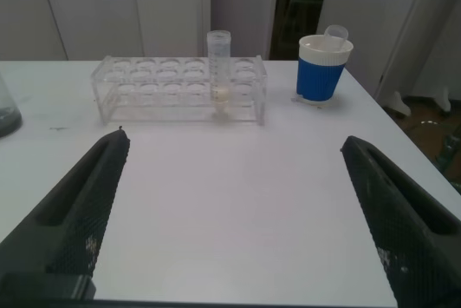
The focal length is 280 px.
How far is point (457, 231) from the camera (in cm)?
7.6
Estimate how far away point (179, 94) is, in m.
0.392
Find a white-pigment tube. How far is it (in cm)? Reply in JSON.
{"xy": [218, 66], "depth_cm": 37.3}
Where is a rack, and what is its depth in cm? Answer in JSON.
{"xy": [179, 87], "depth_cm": 39.2}
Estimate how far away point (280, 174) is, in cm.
33.0
